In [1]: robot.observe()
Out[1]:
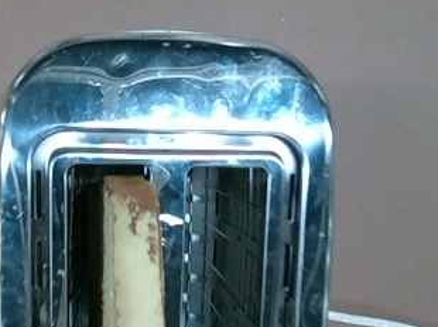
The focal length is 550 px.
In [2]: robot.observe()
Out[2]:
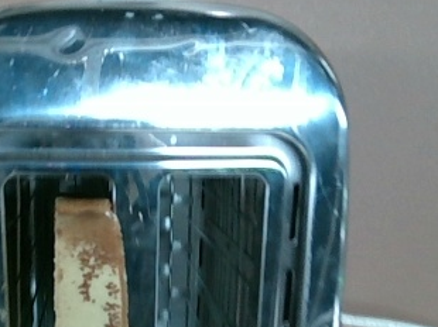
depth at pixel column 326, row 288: 20.3 cm
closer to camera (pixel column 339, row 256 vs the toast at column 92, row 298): The toast at column 92, row 298
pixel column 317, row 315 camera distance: 20.4 cm
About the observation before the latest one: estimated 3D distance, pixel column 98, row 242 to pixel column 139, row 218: 6.3 cm
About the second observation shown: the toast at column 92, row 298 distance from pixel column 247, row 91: 8.4 cm
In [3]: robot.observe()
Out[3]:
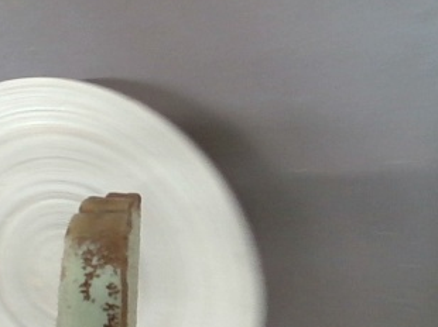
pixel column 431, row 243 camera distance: 37.0 cm
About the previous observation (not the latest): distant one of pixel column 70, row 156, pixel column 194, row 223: Pixel column 194, row 223
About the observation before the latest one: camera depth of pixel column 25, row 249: 18.7 cm
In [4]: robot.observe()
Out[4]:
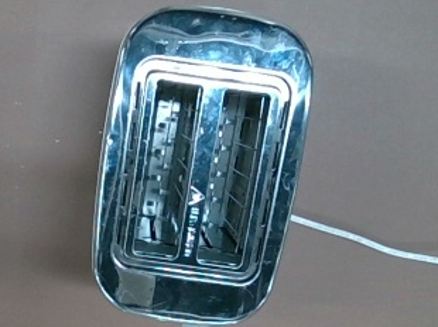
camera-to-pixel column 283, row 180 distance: 44.5 cm
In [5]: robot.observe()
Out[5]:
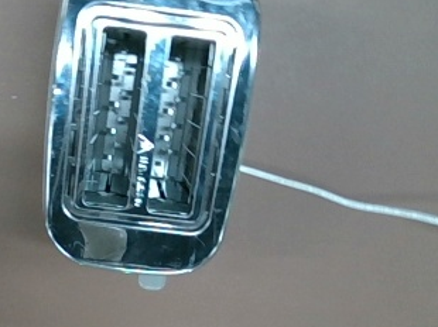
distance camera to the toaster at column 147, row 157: 43.0 cm
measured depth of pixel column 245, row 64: 43.5 cm
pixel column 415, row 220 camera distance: 66.6 cm
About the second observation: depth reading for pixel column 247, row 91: 18.3 cm
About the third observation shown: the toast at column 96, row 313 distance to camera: 13.7 cm
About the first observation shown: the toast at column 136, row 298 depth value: 19.7 cm
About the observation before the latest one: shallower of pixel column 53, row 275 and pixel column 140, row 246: Pixel column 140, row 246
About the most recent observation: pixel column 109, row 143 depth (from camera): 51.9 cm
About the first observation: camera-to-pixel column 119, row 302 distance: 19.6 cm
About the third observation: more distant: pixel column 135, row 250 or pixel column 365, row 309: Pixel column 365, row 309
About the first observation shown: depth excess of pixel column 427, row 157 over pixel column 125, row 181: 22.3 cm
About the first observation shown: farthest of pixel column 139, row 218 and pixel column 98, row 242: Pixel column 98, row 242
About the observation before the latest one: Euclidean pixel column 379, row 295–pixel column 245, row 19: 38.1 cm
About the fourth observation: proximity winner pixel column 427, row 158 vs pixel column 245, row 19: Pixel column 245, row 19
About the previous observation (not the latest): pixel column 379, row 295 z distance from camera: 65.1 cm
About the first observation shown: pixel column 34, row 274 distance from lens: 22.8 cm
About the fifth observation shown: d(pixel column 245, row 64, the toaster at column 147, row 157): 10.3 cm
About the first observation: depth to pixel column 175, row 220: 24.2 cm
